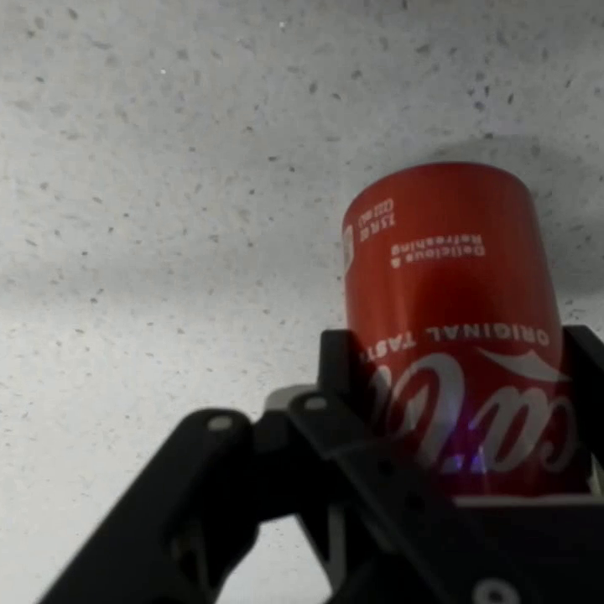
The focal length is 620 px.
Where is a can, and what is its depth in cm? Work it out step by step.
Pixel: (446, 260)
Edge pixels: (361, 354), (558, 317)
Apparent size = √((558 - 361)² + (354 - 317)²) = 200 px
Physical size ≈ 5.0 cm
Depth = focal length · physical size / apparent size = 620 · 5.0 / 200 = 15.5 cm
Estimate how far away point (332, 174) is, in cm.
18.3
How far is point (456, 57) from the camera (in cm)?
15.7
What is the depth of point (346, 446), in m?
0.104
